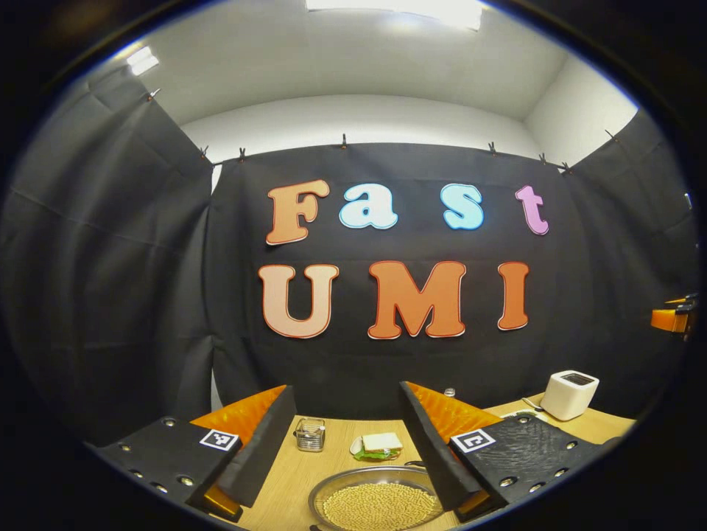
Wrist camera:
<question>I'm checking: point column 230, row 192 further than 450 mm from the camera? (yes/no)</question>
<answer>Yes</answer>
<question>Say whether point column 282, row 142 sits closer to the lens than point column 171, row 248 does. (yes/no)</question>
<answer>No</answer>
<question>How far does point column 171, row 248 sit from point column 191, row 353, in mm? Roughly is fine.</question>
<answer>452 mm</answer>
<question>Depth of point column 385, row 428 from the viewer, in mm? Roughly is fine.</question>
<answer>596 mm</answer>
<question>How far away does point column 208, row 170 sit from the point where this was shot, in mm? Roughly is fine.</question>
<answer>879 mm</answer>
